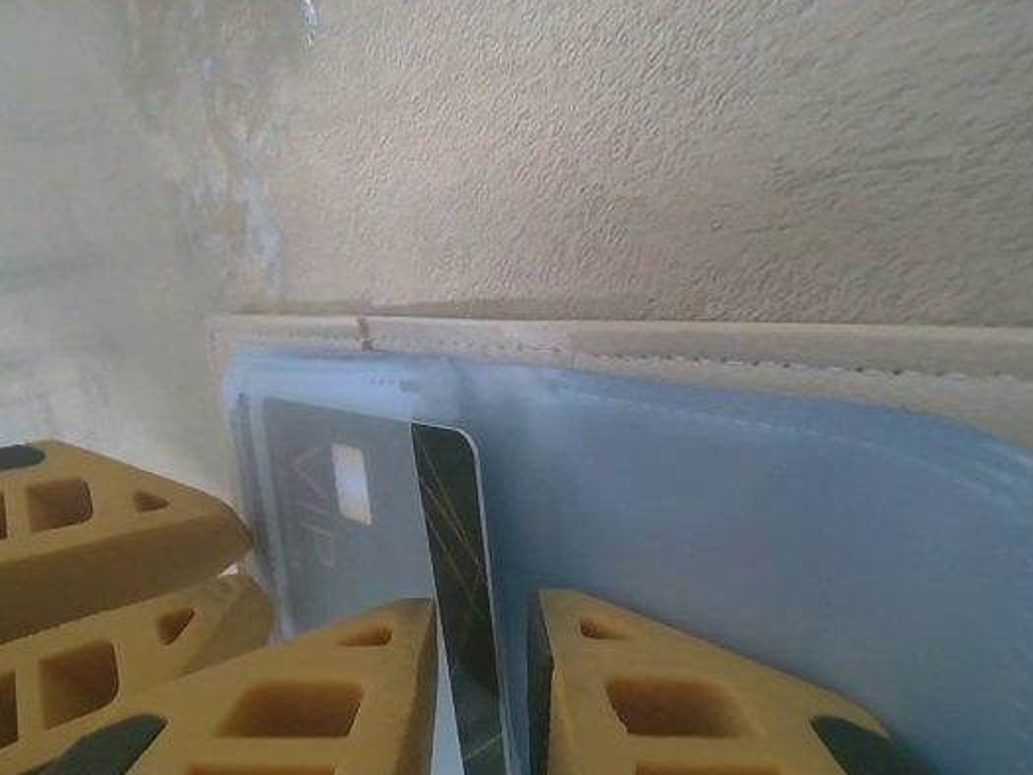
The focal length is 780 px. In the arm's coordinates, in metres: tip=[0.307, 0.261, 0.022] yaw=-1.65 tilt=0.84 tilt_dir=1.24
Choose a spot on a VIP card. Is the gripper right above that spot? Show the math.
VIP card: pixel (455, 553)
Where the gripper would land: (529, 605)
Gap right in the picture: about -0.010 m
Gap up in the picture: about 0.004 m
Picture right, in the arm's axes = (cos(yaw), sin(yaw)) = (cos(-1.65), sin(-1.65)) = (-0.079, -0.997)
Picture up, in the arm's axes = (-sin(yaw), cos(yaw)) = (0.997, -0.079)
Move = gap right * picture right + gap up * picture up = -0.010 * (-0.079, -0.997) + 0.004 * (0.997, -0.079) = (0.005, 0.010) m
Goal = tip + move = (0.307, 0.261) + (0.005, 0.010) = (0.312, 0.271) m
Length of the move = sqrt(0.005^2 + 0.010^2) = 0.011 m
Lined up (within 0.02 m)? 0.011 < 0.02, so yes
